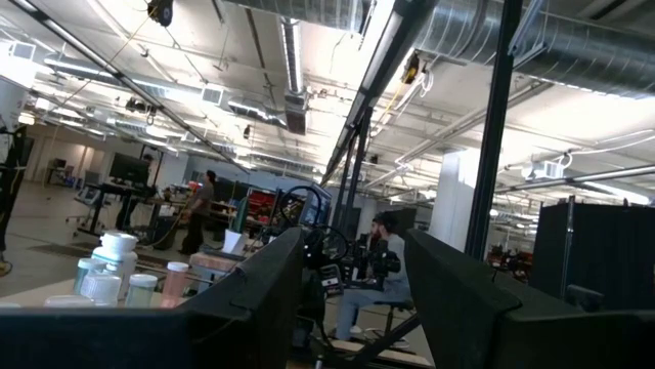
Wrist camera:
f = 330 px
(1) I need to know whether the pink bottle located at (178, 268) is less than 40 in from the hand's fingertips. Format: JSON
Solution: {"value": true}
